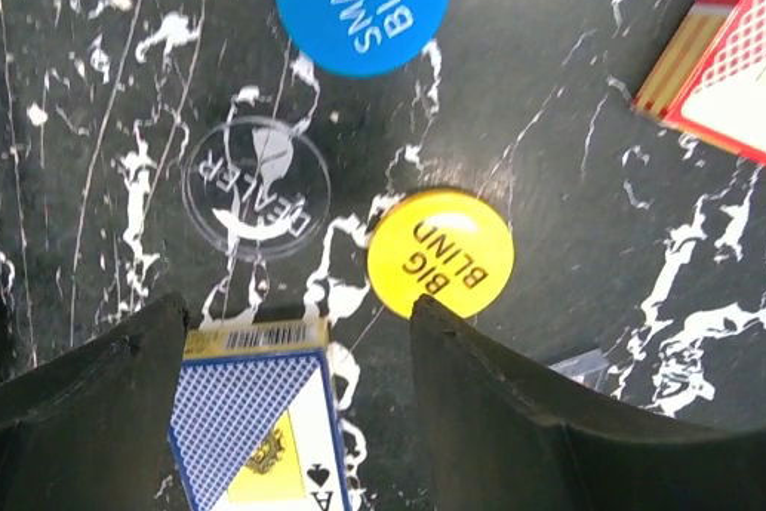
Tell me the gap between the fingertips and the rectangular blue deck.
9.5 cm

